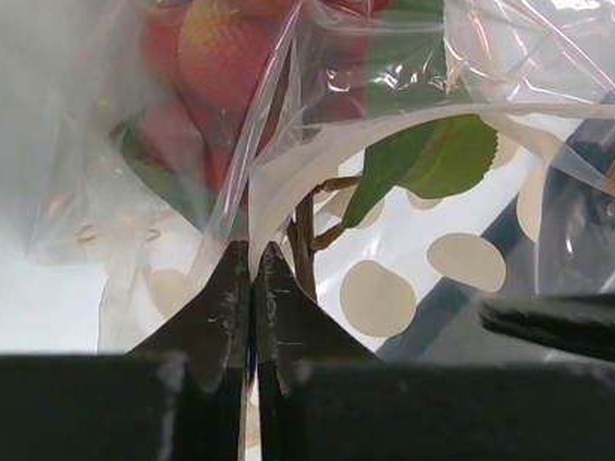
The point at (614, 50) vs the point at (66, 66), which is nearer the lens?
Answer: The point at (66, 66).
What's the depth to the point at (530, 36), in inches? A rough figure will do. Spell it out.
Answer: Fourteen inches.
How far away from the viewer does the point at (50, 201) sit, in inches? A rough figure will do. Spell it out.
Answer: Nine inches.
For this image, is the point at (208, 2) less than 3 inches away from the camera? Answer yes or no.
Answer: No.
What distance separates the point at (47, 297) from the camera, in inches? A rough figure will do. Spell it out.
Answer: Nine inches.
Tell me the distance from the camera to the point at (121, 36). I need it in inches. A rough figure will do. Spell it out.
Answer: Eight inches.
Please determine how far apart the point at (121, 36) and the point at (530, 36) are. I need it in inches. A rough figure will do. Spell it out.
Answer: Ten inches.
Calculate the distance from the point at (66, 66) to the point at (47, 297). I need it in inches. A rough figure will do. Spell it out.
Answer: Four inches.
